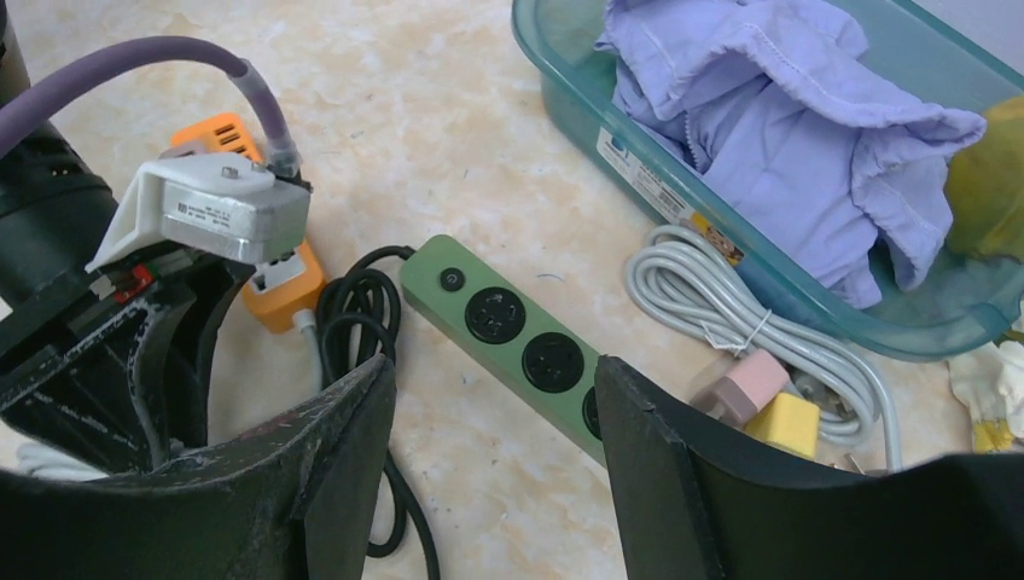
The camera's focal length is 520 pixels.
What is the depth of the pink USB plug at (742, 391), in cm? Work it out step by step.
Real size ≈ 2.7 cm
Edges: (726, 372), (758, 411)
Size in the image = √((758 - 726)² + (411 - 372)²) = 50 px
Distance = focal length × real size / size in the image = 520 × 2.7 / 50 = 28.1 cm
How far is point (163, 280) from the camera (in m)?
0.206
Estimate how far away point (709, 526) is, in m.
0.069
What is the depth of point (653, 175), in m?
0.332
